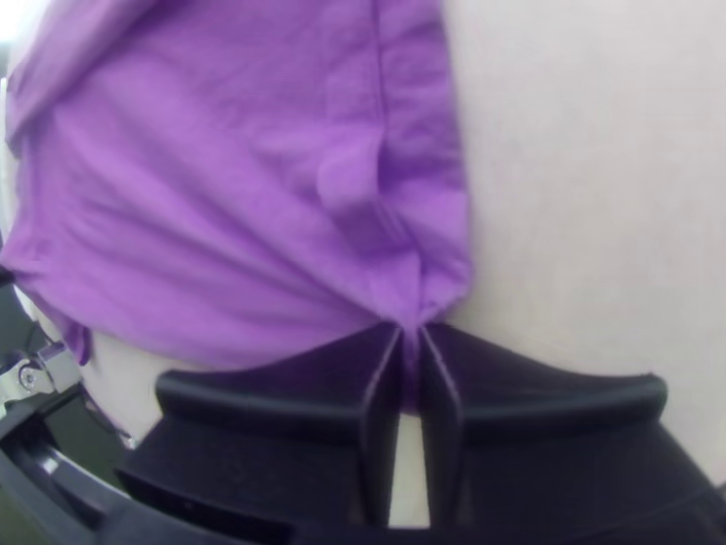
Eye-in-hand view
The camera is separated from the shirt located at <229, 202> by 122 millimetres.
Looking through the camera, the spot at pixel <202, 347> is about 157 millimetres away.
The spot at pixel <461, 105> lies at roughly 91 millimetres from the camera.
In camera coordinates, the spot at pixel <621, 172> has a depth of 79 millimetres.
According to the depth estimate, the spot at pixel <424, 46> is 85 millimetres from the camera.
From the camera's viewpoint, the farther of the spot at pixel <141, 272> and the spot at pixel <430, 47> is the spot at pixel <141, 272>.
